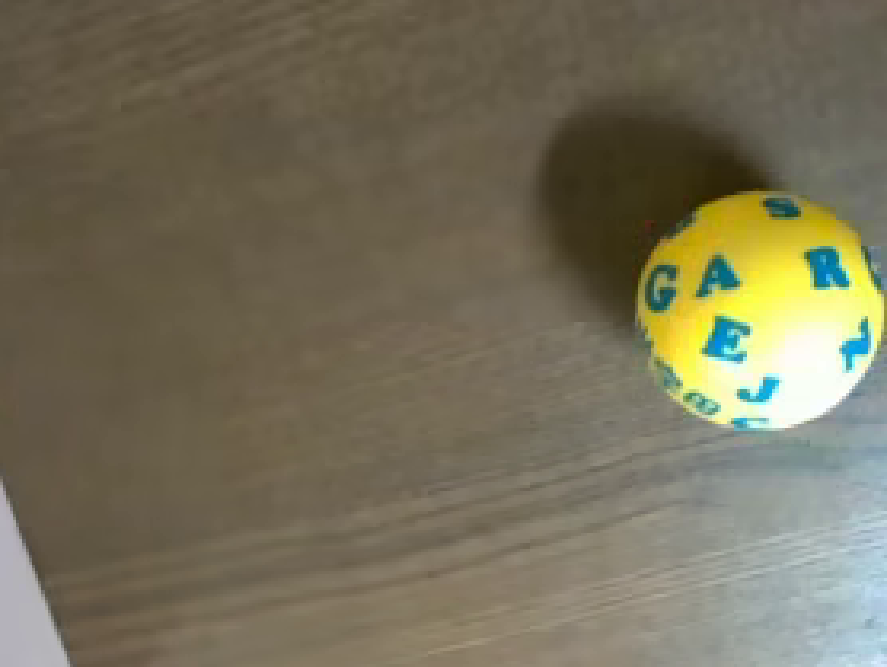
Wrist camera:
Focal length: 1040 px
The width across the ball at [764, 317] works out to 62mm.
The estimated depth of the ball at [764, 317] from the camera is 261mm.
